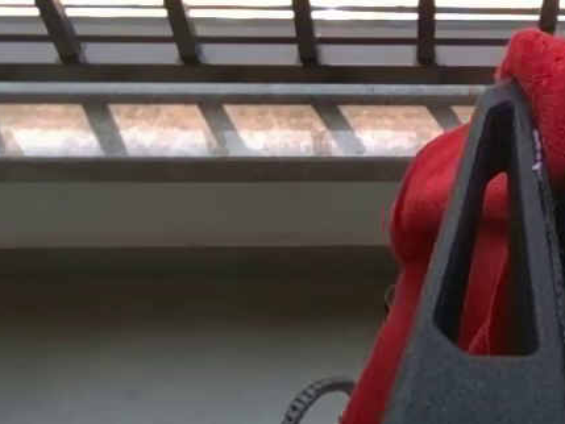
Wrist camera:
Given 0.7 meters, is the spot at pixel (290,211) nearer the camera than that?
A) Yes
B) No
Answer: B
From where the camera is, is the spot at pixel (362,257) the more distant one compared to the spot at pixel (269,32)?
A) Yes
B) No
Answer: A
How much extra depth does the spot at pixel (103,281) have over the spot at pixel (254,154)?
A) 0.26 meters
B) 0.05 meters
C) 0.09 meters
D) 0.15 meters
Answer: A
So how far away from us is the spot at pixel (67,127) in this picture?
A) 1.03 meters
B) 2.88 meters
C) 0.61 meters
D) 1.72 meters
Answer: A
